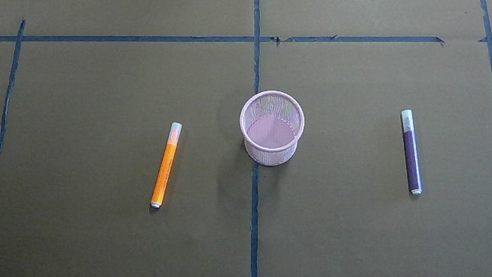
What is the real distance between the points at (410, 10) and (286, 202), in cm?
40.3
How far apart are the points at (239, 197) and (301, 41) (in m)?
0.28
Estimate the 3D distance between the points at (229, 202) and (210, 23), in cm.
31.2
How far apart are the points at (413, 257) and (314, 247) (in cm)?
14.5
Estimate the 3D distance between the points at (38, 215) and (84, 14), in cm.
34.6
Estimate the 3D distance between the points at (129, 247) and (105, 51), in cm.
32.7
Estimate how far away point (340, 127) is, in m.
0.85
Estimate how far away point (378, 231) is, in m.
0.79
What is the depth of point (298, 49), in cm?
89.8
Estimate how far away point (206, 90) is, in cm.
86.2
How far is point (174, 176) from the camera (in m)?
0.82
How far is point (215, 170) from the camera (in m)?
0.82
